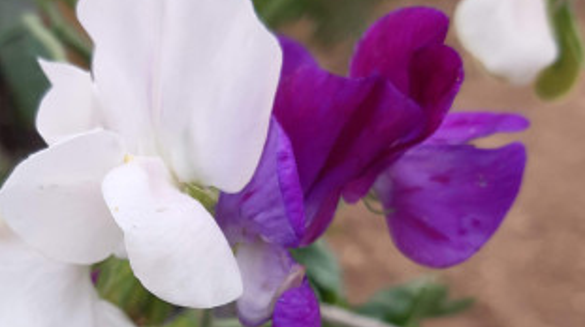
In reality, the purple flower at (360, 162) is 35 mm wide.
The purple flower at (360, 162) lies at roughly 201 mm from the camera.
